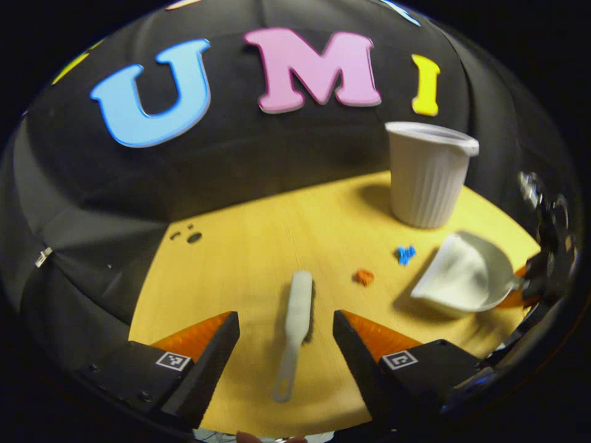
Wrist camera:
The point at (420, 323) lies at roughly 213 millimeters from the camera.
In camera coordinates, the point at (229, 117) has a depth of 362 millimeters.
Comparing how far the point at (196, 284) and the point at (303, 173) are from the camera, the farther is the point at (303, 173).
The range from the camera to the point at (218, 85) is 300 millimeters.
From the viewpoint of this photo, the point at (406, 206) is 396 millimeters away.
